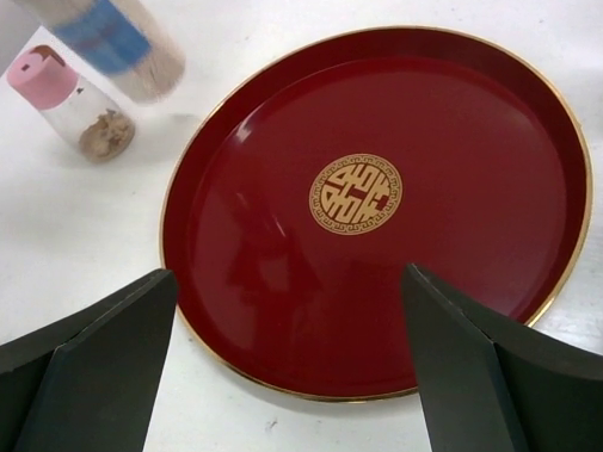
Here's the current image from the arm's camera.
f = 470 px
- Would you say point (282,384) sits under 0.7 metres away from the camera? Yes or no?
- yes
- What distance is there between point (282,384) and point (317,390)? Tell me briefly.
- They're about 0.022 metres apart.
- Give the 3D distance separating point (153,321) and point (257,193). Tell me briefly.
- I get 0.259 metres.
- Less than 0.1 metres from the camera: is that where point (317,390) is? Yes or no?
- no
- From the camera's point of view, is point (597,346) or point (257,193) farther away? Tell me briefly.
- The more distant is point (257,193).
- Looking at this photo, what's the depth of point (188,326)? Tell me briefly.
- Estimated at 0.317 metres.
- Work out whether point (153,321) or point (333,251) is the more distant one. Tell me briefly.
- point (333,251)
